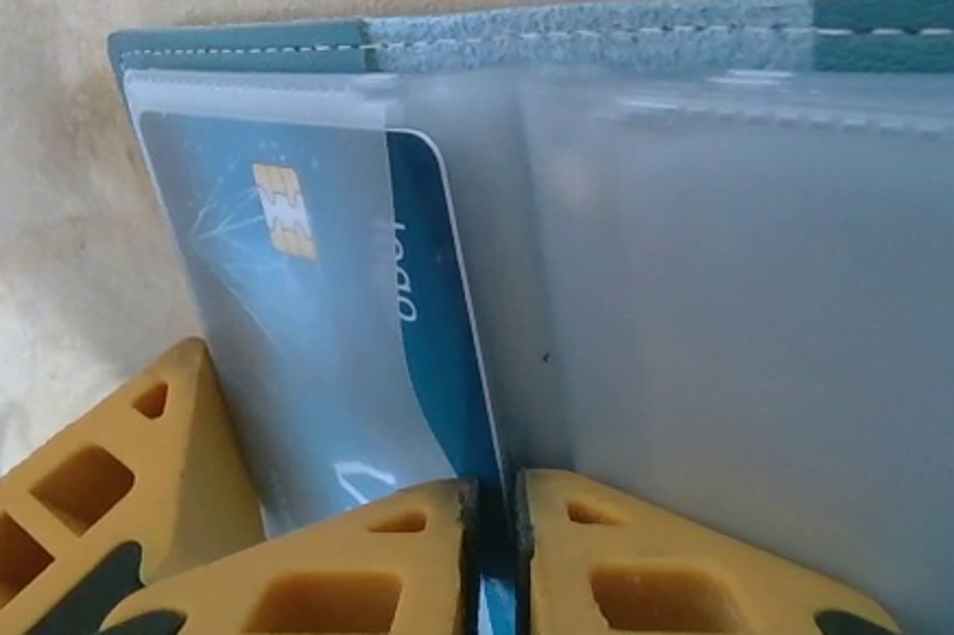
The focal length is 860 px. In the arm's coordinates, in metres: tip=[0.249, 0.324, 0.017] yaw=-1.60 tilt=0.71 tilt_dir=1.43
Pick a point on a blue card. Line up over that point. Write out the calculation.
Blue card: at (315, 317)
Going straight down, the gripper lands at: (501, 512)
Gap right in the picture ≈ -0.025 m
Gap up in the picture ≈ 0.016 m
Picture right, in the arm's axes = (cos(yaw), sin(yaw)) = (cos(-1.60), sin(-1.60)) = (-0.029, -1.000)
Picture up, in the arm's axes = (-sin(yaw), cos(yaw)) = (1.000, -0.029)
Move = gap right × picture right + gap up × picture up = -0.025 × (-0.029, -1.000) + 0.016 × (1.000, -0.029) = (0.017, 0.025) m
Goal = tip + move = (0.249, 0.324) + (0.017, 0.025) = (0.266, 0.349) m
Length of the move = √(0.017² + 0.025²) = 0.030 m
Lined up already (within 0.02 m)? 0.030 ≥ 0.02, so no
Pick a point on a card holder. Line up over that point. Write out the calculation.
Card holder: at (937, 36)
Going straight down, the gripper lands at: (501, 512)
Gap right in the picture ≈ 0.033 m
Gap up in the picture ≈ 0.056 m
Picture right, in the arm's axes = (cos(yaw), sin(yaw)) = (cos(-1.60), sin(-1.60)) = (-0.029, -1.000)
Picture up, in the arm's axes = (-sin(yaw), cos(yaw)) = (1.000, -0.029)
Move = gap right × picture right + gap up × picture up = 0.033 × (-0.029, -1.000) + 0.056 × (1.000, -0.029) = (0.055, -0.035) m
Goal = tip + move = (0.249, 0.324) + (0.055, -0.035) = (0.304, 0.289) m
Length of the move = √(0.055² + (-0.035)²) = 0.065 m
Lined up already (within 0.02 m)? 0.065 ≥ 0.02, so no
